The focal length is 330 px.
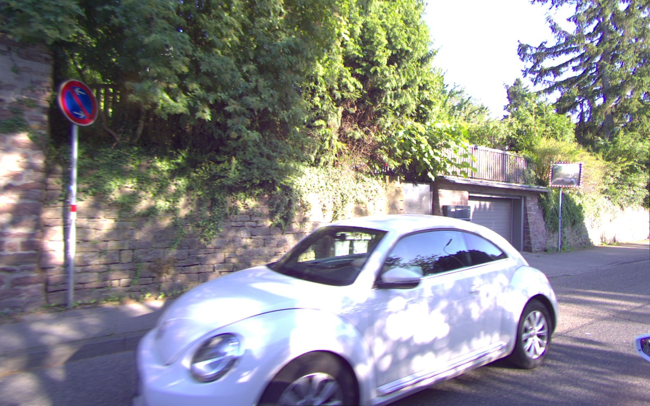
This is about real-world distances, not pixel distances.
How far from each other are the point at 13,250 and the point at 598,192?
22577mm

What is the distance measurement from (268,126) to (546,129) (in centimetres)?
1663

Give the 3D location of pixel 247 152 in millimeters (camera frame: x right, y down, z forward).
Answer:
(-1405, -907, 5896)

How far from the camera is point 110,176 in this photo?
519 cm

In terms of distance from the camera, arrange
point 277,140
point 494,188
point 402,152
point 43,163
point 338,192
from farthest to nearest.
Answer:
point 494,188 > point 402,152 > point 338,192 > point 277,140 > point 43,163

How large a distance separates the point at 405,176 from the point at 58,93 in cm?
831

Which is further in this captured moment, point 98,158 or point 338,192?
point 338,192

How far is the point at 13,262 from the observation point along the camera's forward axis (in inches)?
173

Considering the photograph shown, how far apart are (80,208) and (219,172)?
6.81 ft

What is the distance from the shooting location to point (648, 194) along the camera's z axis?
20.2 meters

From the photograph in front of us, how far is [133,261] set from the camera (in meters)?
5.22

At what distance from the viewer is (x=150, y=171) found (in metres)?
5.59

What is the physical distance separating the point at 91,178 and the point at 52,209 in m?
0.64

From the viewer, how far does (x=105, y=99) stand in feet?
16.1

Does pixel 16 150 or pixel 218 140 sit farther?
pixel 218 140

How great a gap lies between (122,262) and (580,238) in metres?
17.8

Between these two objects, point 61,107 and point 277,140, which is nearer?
point 61,107

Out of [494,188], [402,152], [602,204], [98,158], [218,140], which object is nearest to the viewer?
[98,158]

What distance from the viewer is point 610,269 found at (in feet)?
29.5

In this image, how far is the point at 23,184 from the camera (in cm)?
450

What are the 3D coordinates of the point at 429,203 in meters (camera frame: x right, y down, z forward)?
(3.01, -0.05, 9.89)

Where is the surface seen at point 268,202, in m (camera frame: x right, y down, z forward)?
(-1.17, -0.06, 6.65)

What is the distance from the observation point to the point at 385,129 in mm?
8101
